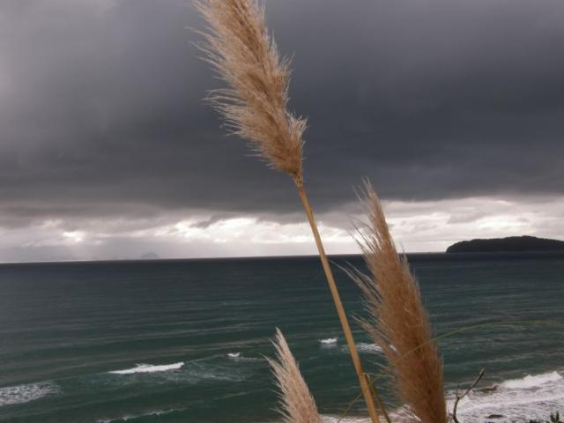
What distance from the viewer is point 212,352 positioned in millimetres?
35156

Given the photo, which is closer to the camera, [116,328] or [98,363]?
[98,363]

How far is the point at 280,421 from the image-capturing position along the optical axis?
2038cm

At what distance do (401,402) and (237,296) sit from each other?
7479 centimetres

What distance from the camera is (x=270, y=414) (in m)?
22.0

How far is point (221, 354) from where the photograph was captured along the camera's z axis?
1340 inches

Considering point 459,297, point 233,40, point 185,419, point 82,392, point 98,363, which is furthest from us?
point 459,297

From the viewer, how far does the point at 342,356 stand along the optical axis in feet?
106

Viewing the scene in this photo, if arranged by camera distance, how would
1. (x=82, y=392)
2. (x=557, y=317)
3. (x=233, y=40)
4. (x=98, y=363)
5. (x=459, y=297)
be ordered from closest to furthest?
(x=233, y=40)
(x=82, y=392)
(x=98, y=363)
(x=557, y=317)
(x=459, y=297)

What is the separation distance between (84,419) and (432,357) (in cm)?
2393

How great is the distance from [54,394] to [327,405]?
1418cm

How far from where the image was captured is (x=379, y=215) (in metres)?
1.43

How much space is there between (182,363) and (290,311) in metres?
25.1

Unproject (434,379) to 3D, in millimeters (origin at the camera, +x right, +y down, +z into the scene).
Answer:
(450, 497, 1426)

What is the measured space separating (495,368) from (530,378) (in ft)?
9.20

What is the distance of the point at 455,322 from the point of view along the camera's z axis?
45031mm

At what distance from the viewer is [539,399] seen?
71.0 ft

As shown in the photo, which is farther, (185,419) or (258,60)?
(185,419)

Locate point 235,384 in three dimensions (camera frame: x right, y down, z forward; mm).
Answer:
(-2556, 9565, 26578)

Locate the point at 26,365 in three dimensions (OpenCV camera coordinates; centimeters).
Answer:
(-1718, 1036, 3241)

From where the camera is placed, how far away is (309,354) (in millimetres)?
33219

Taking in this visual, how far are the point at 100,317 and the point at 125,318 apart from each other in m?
2.95
